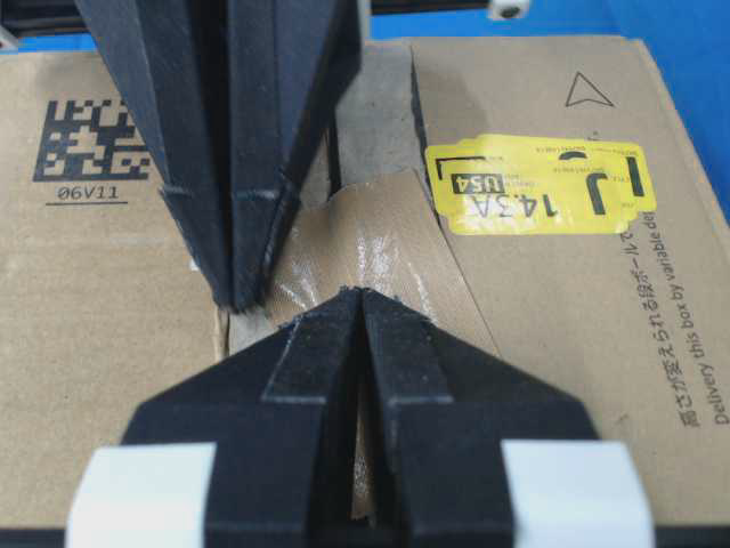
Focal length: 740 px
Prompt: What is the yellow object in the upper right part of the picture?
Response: A printed shipping label

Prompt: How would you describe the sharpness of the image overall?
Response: Slightly soft

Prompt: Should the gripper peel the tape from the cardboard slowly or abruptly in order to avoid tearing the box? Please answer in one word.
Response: Slowly

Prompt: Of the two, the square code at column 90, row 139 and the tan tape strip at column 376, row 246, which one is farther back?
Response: The square code.

